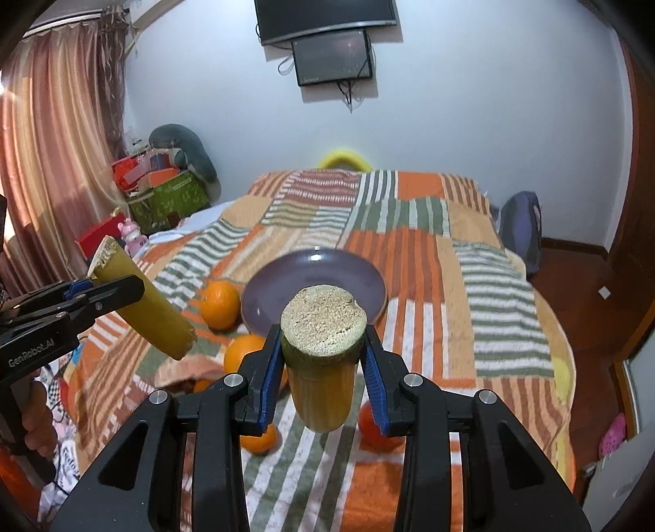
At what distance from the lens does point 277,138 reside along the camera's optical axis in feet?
4.455

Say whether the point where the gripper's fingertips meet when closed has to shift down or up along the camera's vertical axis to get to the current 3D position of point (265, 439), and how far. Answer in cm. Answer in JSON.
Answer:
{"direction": "down", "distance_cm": 10.6}

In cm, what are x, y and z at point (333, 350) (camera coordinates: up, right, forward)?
(-2.9, 0.5, 9.0)

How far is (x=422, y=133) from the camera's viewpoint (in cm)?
113.3

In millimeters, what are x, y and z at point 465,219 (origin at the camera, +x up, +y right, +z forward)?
(109, 308, 469)

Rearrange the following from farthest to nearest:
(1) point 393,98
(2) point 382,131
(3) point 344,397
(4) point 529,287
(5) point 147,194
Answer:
(5) point 147,194, (2) point 382,131, (1) point 393,98, (4) point 529,287, (3) point 344,397

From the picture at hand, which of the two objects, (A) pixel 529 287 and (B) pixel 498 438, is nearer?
(B) pixel 498 438

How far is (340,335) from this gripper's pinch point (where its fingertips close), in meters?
0.038

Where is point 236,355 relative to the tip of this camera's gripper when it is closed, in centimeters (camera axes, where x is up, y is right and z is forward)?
(-4.2, -7.9, 8.9)

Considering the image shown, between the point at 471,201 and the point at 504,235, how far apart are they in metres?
0.877

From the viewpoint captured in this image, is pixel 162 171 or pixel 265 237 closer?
pixel 265 237

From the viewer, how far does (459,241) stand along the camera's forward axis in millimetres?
431

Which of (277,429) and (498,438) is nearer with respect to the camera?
(498,438)

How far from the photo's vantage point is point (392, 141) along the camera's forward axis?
1213mm

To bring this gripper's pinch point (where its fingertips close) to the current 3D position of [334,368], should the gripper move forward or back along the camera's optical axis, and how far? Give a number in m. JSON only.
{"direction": "back", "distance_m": 0.033}

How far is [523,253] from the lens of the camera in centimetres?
101.2

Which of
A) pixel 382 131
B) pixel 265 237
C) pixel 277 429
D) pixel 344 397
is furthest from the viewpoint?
pixel 382 131

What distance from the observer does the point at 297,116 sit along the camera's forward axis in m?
1.250

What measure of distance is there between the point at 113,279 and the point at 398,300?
0.307 meters

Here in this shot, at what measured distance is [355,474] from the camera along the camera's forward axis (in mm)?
165

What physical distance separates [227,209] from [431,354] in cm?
55.2

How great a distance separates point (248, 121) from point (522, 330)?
1629 mm

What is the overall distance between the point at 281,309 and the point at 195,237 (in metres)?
0.296

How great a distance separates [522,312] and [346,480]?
1.005 feet

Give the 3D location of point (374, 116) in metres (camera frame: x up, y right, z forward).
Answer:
(0.825, 0.291, 1.151)

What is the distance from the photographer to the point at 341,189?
2.091 feet

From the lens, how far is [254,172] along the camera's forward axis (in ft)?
5.025
